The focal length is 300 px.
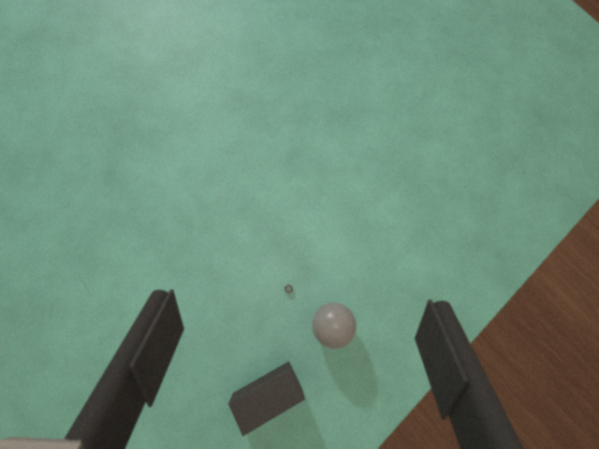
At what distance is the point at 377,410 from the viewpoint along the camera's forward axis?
0.354 meters

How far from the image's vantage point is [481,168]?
0.424 m

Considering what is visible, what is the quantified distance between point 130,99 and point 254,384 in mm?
397

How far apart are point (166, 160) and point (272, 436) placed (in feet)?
1.175

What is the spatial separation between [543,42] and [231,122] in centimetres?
49.8

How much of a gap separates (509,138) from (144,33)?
54.3 cm

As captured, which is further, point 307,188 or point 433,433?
point 433,433

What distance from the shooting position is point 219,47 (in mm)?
435

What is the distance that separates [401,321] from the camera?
0.376 metres

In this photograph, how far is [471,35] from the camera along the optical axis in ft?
1.533

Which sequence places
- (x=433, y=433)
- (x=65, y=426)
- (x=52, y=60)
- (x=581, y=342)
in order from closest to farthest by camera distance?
(x=65, y=426) → (x=52, y=60) → (x=433, y=433) → (x=581, y=342)

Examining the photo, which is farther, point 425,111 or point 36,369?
point 425,111

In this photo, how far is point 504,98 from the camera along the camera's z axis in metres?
0.449

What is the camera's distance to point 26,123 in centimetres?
39.5

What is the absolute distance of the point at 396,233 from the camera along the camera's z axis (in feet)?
1.305

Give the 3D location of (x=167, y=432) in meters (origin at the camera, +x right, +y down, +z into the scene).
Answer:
(-0.147, 0.231, 0.336)

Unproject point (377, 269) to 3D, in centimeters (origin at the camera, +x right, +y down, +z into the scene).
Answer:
(10.0, 5.8, 38.7)
